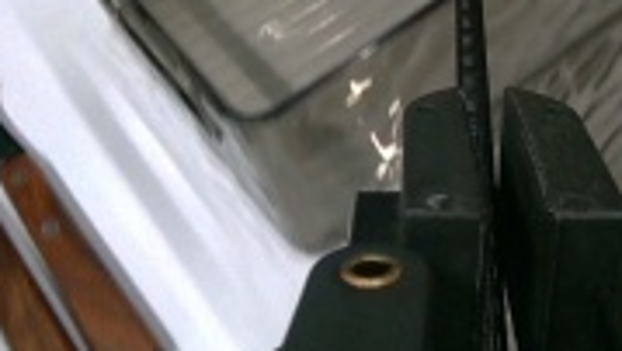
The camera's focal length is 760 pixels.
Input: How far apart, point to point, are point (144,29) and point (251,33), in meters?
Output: Approximately 0.090m
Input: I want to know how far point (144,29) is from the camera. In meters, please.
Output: Approximately 0.217m
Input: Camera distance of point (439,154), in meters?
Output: Approximately 0.084m
